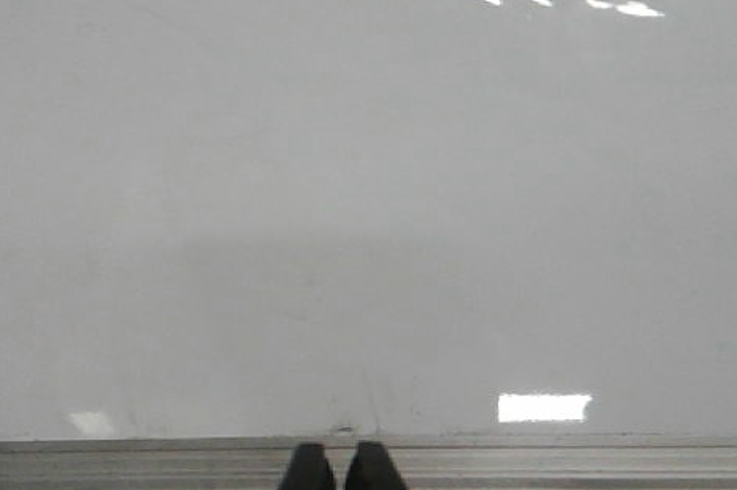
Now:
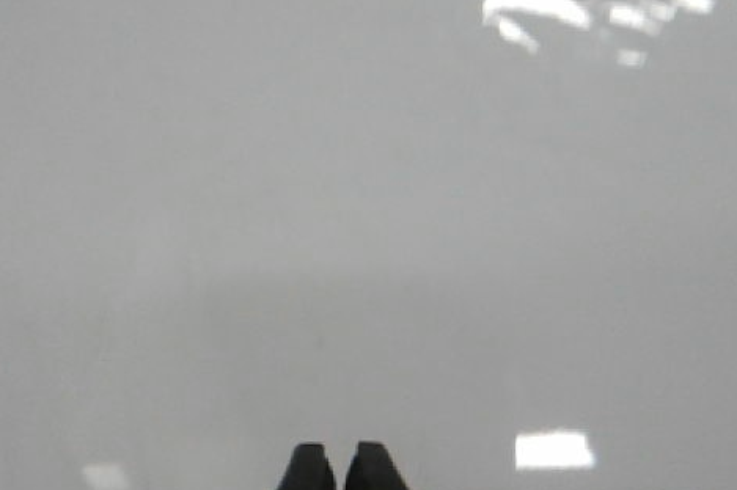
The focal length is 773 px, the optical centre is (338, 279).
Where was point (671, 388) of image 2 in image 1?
[671, 334]
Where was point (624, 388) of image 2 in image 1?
[623, 333]
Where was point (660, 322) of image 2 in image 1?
[663, 267]
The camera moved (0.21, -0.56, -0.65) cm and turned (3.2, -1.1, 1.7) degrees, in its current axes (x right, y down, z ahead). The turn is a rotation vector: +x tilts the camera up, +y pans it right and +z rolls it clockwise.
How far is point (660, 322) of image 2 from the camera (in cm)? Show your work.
Match in image 1: (663, 267)
Lens distortion: small
With the camera's turn undone = (663, 267) rotated by (-3.2, 1.1, -1.7) degrees = (681, 300)
Shift in y = 300 - 322 = -22 px
Pixels from centre = 300 - 279 = 21 px
Depth = (focal length * move down - pixels from centre * move ahead) / shift = (773 * (-0.56) - 21 * (-0.65)) / (-22) = (-432.88 - (-13.65)) / (-22) = -419.23 / (-22) = 19.1 cm
